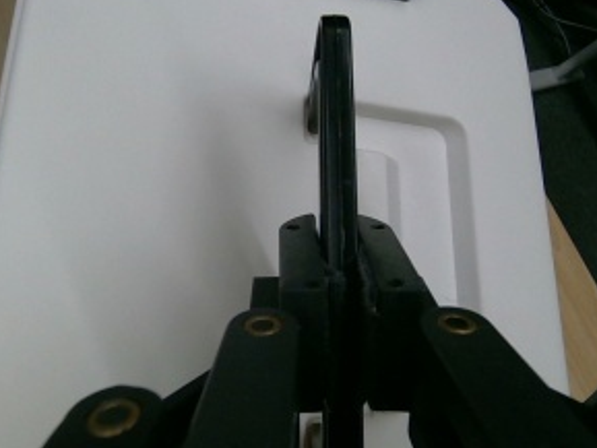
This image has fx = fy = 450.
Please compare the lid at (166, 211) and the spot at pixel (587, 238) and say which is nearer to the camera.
lid at (166, 211)
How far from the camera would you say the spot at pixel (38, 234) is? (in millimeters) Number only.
140
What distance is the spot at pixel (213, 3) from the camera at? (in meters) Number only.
0.189
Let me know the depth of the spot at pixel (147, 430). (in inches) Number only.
2.1
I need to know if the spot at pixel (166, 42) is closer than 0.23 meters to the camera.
Yes.
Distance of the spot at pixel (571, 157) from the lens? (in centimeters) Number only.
146.6
